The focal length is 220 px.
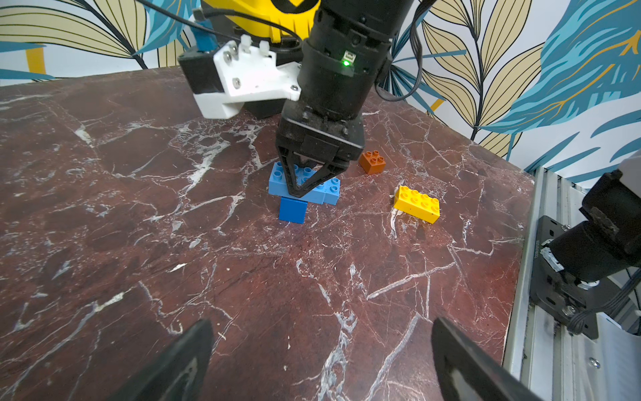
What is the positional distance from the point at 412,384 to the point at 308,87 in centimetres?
25.6

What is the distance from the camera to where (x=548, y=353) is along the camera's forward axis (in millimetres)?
252

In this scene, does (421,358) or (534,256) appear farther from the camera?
(534,256)

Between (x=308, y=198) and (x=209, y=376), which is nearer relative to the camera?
(x=209, y=376)

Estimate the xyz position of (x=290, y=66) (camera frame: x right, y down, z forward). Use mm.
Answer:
(-25, -105, 191)

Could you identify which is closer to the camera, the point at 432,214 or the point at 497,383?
the point at 497,383

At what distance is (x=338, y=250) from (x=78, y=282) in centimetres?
25.1

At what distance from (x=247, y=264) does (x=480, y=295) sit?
0.938 ft

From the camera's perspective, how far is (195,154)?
0.329 m

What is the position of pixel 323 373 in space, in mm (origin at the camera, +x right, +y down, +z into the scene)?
(3, 143, 196)

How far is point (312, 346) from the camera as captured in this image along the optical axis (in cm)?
20.7

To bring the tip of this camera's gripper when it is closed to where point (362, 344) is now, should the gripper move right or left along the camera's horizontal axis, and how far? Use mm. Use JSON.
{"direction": "right", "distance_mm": 41}

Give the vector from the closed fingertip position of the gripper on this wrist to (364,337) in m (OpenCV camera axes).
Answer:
(0.043, 0.078, 0.126)

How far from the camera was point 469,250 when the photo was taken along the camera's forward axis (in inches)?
12.85

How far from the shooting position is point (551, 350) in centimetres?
25.4

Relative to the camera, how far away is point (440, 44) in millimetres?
579

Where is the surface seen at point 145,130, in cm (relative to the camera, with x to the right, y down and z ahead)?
(-26.4, -9.5, 33.8)

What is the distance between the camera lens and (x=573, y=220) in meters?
0.429

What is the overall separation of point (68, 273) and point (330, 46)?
11.30 inches

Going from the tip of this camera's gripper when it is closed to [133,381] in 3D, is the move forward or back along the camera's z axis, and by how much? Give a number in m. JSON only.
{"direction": "back", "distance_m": 0.033}

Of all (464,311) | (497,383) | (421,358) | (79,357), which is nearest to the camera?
(497,383)

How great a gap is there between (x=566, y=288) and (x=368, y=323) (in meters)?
0.280

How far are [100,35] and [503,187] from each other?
81.0 cm

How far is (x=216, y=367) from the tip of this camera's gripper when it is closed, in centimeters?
14.5

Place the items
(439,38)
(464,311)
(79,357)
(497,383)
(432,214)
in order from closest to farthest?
1. (497,383)
2. (79,357)
3. (464,311)
4. (432,214)
5. (439,38)

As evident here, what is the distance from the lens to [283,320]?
216mm

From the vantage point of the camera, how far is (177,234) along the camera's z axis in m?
0.247
